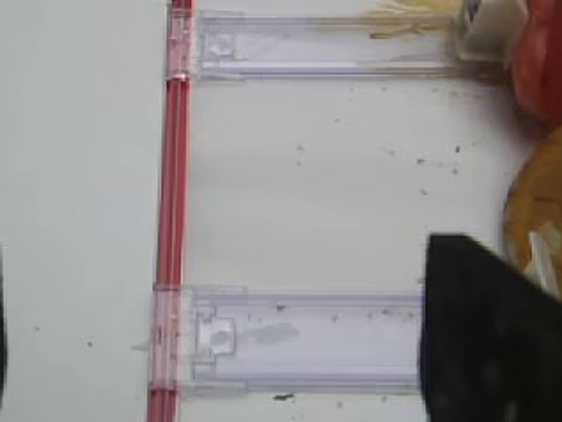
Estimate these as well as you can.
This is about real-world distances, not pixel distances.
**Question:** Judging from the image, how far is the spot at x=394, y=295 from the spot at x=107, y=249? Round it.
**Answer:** about 5 inches

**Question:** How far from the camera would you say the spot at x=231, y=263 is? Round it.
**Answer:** about 14 inches

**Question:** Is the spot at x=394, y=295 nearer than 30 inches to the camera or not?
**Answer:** yes

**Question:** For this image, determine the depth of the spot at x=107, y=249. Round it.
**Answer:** about 14 inches

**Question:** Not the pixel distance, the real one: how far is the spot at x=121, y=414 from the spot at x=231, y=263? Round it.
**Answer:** about 3 inches

